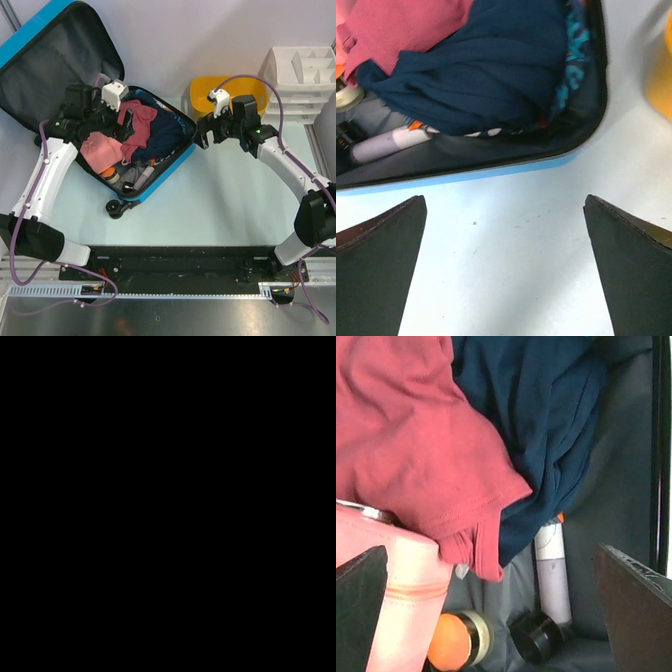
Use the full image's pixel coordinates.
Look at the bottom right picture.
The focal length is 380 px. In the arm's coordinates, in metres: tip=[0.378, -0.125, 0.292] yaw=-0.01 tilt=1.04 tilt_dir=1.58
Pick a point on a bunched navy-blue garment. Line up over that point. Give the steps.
Bunched navy-blue garment: at (539, 402)
Where the gripper would land: (500, 561)
Offset right in the image ≈ 0.034 m
Offset up in the image ≈ 0.126 m
Image right, in the arm's axes = (cos(yaw), sin(yaw)) = (cos(-0.01), sin(-0.01)) = (1.000, -0.010)
Image up, in the arm's axes = (-sin(yaw), cos(yaw)) = (0.010, 1.000)
Move = offset right × image right + offset up × image up = 0.034 × (1.000, -0.010) + 0.126 × (0.010, 1.000) = (0.035, 0.126) m
Goal = tip + move = (0.378, -0.125) + (0.035, 0.126) = (0.413, 0.001) m
Length of the move = √(0.035² + 0.126²) = 0.131 m
Already lined up (within 0.02 m)? 0.131 ≥ 0.02, so no
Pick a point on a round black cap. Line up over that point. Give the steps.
Round black cap: at (537, 635)
Where the gripper would land: (500, 561)
Offset right in the image ≈ 0.033 m
Offset up in the image ≈ -0.070 m
Image right, in the arm's axes = (cos(yaw), sin(yaw)) = (cos(-0.01), sin(-0.01)) = (1.000, -0.010)
Image up, in the arm's axes = (-sin(yaw), cos(yaw)) = (0.010, 1.000)
Move = offset right × image right + offset up × image up = 0.033 × (1.000, -0.010) + (-0.070) × (0.010, 1.000) = (0.032, -0.070) m
Goal = tip + move = (0.378, -0.125) + (0.032, -0.070) = (0.410, -0.195) m
Length of the move = √(0.032² + (-0.070)²) = 0.077 m
Already lined up (within 0.02 m)? 0.077 ≥ 0.02, so no
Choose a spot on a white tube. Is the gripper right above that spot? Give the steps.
White tube: at (550, 565)
Where the gripper would land: (500, 561)
Offset right in the image ≈ 0.049 m
Offset up in the image ≈ -0.004 m
Image right, in the arm's axes = (cos(yaw), sin(yaw)) = (cos(-0.01), sin(-0.01)) = (1.000, -0.010)
Image up, in the arm's axes = (-sin(yaw), cos(yaw)) = (0.010, 1.000)
Move = offset right × image right + offset up × image up = 0.049 × (1.000, -0.010) + (-0.004) × (0.010, 1.000) = (0.049, -0.004) m
Goal = tip + move = (0.378, -0.125) + (0.049, -0.004) = (0.427, -0.129) m
Length of the move = √(0.049² + (-0.004)²) = 0.049 m
Lined up (within 0.02 m)? 0.049 ≥ 0.02, so no
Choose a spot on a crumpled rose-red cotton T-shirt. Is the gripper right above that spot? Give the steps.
Crumpled rose-red cotton T-shirt: at (394, 421)
Where the gripper would land: (500, 561)
Offset right in the image ≈ -0.081 m
Offset up in the image ≈ 0.110 m
Image right, in the arm's axes = (cos(yaw), sin(yaw)) = (cos(-0.01), sin(-0.01)) = (1.000, -0.010)
Image up, in the arm's axes = (-sin(yaw), cos(yaw)) = (0.010, 1.000)
Move = offset right × image right + offset up × image up = -0.081 × (1.000, -0.010) + 0.110 × (0.010, 1.000) = (-0.080, 0.111) m
Goal = tip + move = (0.378, -0.125) + (-0.080, 0.111) = (0.298, -0.014) m
Length of the move = √((-0.080)² + 0.111²) = 0.137 m
Lined up (within 0.02 m)? 0.137 ≥ 0.02, so no
